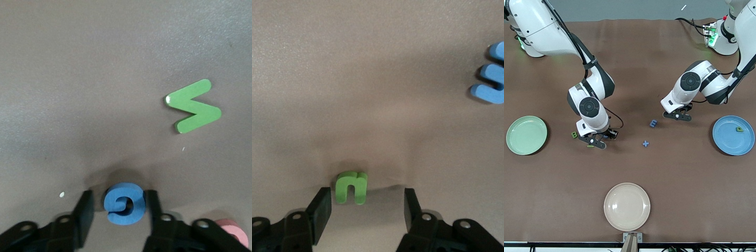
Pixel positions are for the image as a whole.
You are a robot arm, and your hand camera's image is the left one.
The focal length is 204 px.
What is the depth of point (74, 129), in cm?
14.9
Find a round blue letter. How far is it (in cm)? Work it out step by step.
Location: (124, 203)
Edge pixels: (124, 182), (124, 225)
Size in the image = 225 - 182 = 43 px
Physical size ≈ 3.2 cm
Depth = focal length · physical size / size in the image = 204 · 3.2 / 43 = 15.2 cm
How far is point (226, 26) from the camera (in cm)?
13.5
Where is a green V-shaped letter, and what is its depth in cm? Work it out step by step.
Location: (193, 106)
Edge pixels: (185, 87), (201, 126)
Size in the image = √((201 - 185)² + (126 - 87)²) = 42 px
Physical size ≈ 2.9 cm
Depth = focal length · physical size / size in the image = 204 · 2.9 / 42 = 14.1 cm
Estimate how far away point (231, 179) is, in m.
0.15
